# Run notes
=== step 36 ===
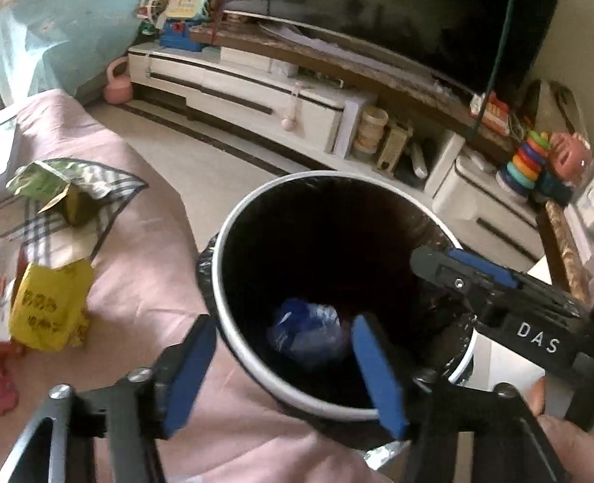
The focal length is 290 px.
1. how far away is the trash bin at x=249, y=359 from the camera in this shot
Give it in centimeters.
Around 14.2 cm
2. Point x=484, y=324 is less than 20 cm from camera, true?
Yes
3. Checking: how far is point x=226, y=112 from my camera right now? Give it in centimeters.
Around 106.7 cm
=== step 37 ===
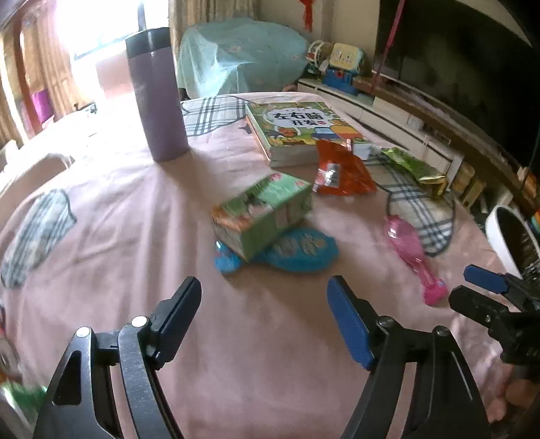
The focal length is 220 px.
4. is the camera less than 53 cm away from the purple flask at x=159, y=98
Yes
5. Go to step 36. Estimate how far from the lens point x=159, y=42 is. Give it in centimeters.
Around 106.1 cm
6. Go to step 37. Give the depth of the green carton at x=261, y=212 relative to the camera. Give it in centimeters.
Around 16.5 cm
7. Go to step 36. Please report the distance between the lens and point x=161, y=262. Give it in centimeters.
Around 18.6 cm
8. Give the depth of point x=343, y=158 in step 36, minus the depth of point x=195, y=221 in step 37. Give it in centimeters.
79.4 cm
